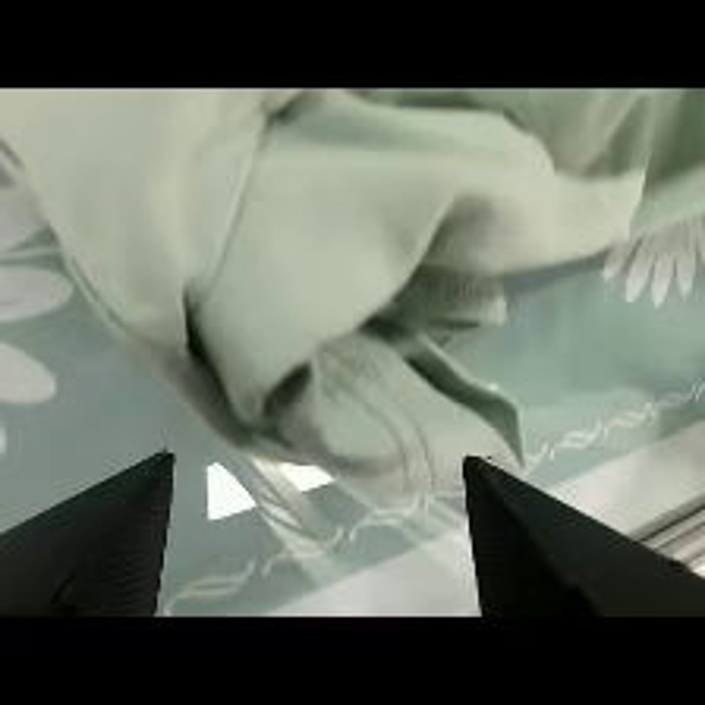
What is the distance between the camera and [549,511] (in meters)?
0.100

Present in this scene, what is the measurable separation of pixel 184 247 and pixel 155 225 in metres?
0.010

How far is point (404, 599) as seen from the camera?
0.305m

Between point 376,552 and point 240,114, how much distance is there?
0.548 ft

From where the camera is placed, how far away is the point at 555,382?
1.048 feet

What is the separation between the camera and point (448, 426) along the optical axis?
286mm

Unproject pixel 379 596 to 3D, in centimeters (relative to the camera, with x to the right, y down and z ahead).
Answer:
(2.0, 9.1, 29.6)

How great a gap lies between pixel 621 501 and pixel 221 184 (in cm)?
27.3

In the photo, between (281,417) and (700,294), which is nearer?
(281,417)

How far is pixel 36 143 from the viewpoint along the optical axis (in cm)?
18.2

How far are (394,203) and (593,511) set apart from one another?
0.211 m

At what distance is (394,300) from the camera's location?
25.7cm

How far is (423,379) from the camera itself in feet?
0.911

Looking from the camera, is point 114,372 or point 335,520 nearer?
point 114,372

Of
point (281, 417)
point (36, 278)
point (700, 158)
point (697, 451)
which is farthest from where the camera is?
point (697, 451)

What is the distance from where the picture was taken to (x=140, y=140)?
0.193m

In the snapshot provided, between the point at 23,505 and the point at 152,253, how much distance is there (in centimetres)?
7.7

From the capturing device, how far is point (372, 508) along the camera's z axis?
11.01 inches

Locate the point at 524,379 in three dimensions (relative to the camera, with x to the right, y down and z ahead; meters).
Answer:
(0.080, 0.006, 0.307)

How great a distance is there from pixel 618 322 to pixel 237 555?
0.196m

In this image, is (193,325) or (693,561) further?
(693,561)

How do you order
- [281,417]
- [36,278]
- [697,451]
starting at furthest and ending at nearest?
[697,451]
[281,417]
[36,278]

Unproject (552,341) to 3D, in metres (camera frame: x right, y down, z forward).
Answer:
(0.092, -0.010, 0.310)
